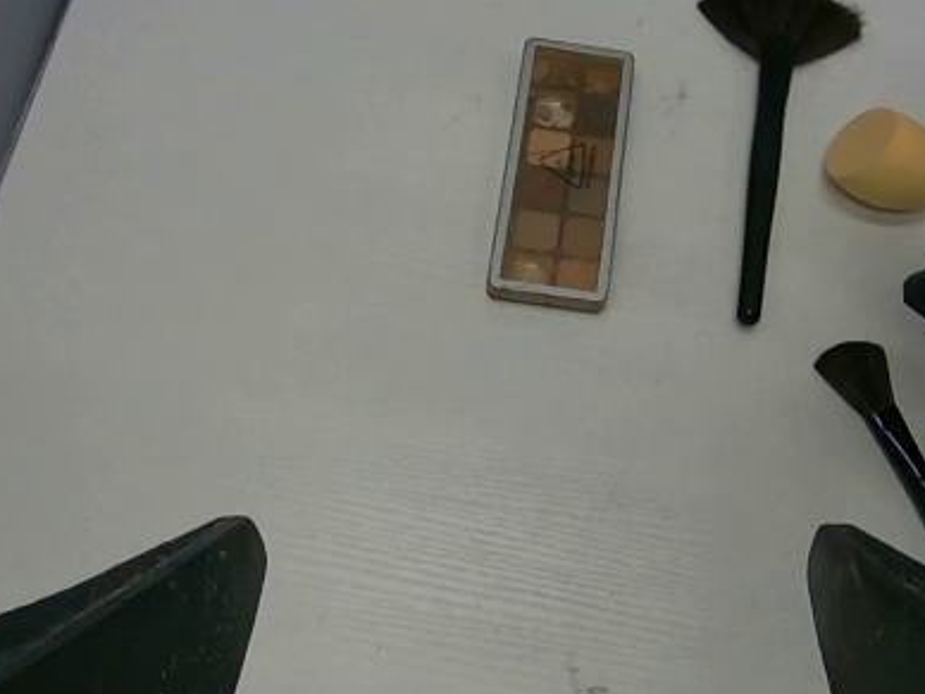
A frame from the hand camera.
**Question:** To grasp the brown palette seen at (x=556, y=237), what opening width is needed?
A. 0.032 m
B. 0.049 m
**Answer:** B

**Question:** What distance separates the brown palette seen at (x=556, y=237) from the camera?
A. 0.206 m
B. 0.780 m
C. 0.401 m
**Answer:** C

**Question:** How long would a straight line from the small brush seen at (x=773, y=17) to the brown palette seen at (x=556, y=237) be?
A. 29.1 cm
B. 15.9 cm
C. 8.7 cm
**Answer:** B

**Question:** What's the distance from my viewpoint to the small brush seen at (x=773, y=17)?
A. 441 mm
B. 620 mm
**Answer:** A

